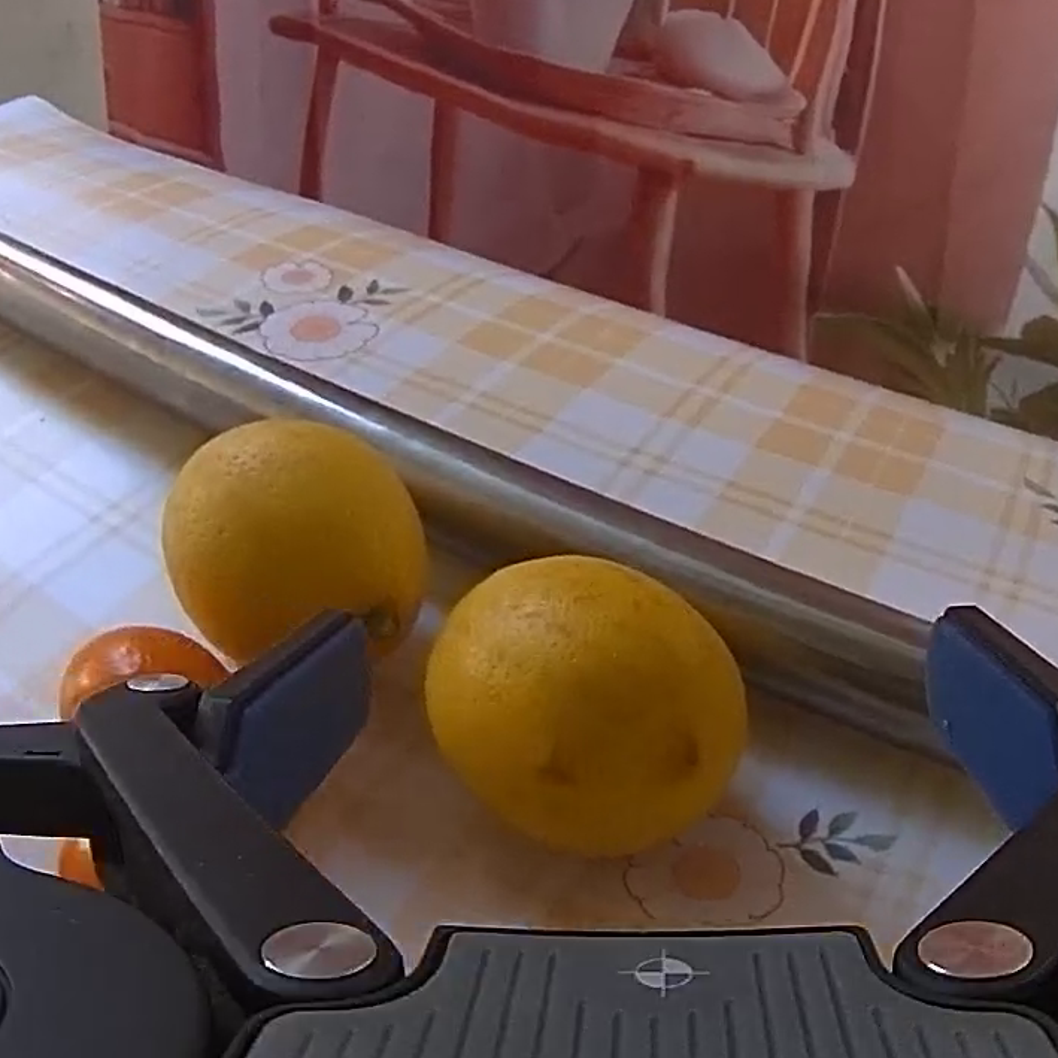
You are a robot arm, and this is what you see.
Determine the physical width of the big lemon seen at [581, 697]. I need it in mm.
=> 59 mm
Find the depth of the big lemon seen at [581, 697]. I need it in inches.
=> 7.2 in
